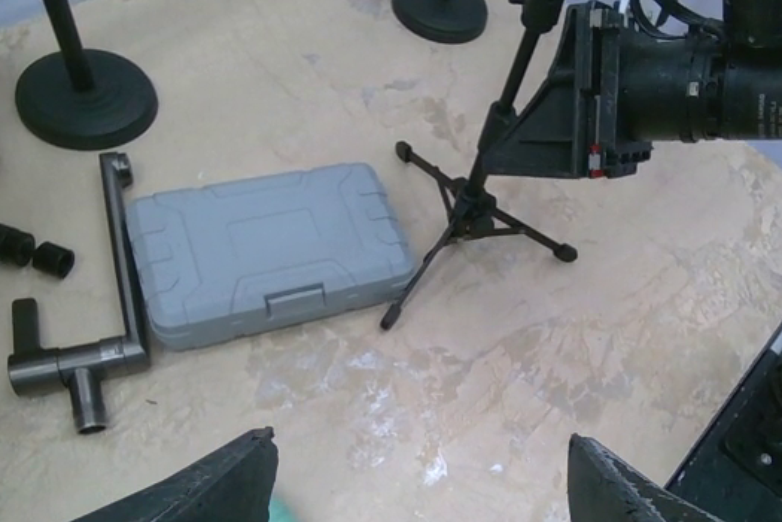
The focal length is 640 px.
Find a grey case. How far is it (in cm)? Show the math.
Location: (273, 251)
Edges: (140, 280), (395, 218)
Size in pixels = sqrt((395 - 140)**2 + (280 - 218)**2) = 262 px
Actual size ~ 19.3 cm
Depth = focal length * actual size / size in pixels = 640 * 19.3 / 262 = 47.1 cm
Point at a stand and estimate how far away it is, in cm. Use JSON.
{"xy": [85, 91], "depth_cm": 54.1}
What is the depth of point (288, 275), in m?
0.470
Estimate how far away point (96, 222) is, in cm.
50.6
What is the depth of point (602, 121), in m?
0.372
